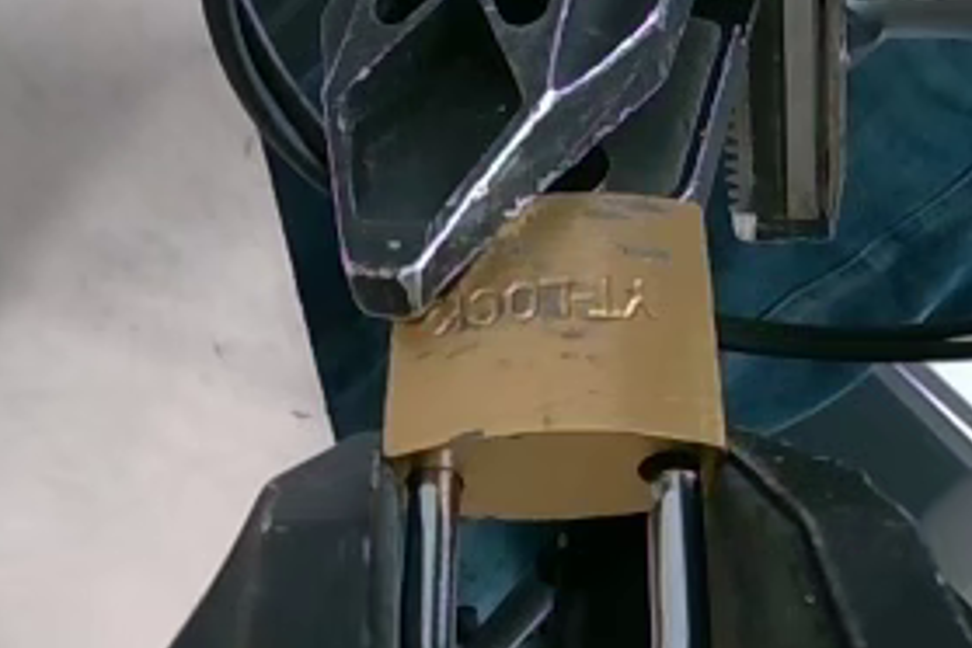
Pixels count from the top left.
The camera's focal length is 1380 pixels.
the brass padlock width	2.3cm.
